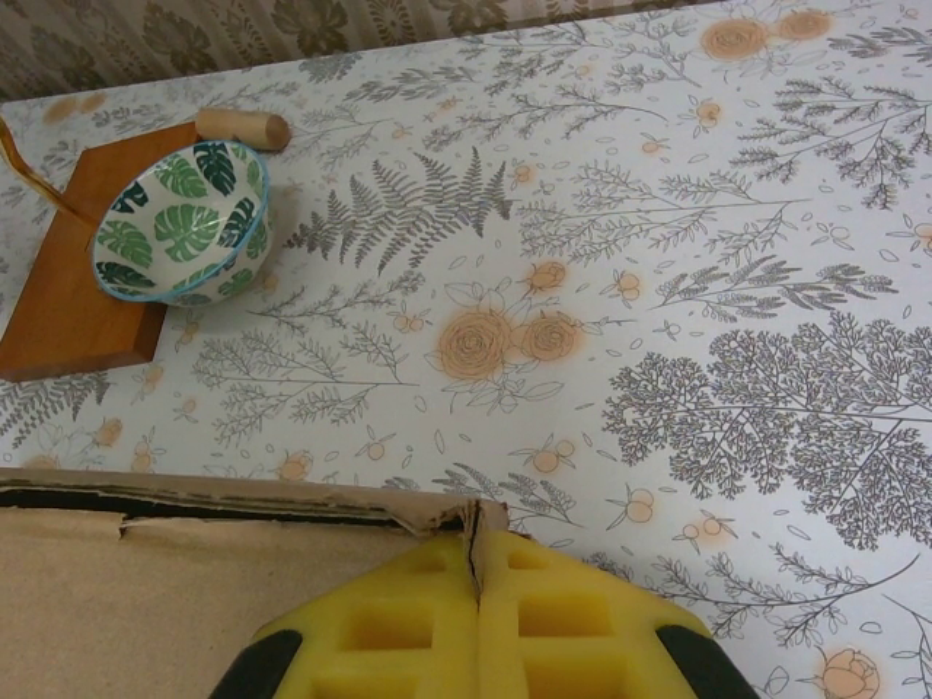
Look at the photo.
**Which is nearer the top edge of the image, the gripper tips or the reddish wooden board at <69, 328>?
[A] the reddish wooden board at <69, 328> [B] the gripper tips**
A

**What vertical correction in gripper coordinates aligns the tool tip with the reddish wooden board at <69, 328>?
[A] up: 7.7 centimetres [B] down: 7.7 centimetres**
B

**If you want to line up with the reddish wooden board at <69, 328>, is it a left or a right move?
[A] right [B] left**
B

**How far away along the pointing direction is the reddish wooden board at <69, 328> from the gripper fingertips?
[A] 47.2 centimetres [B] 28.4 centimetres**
B

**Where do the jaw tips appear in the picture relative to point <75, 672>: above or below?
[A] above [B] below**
A

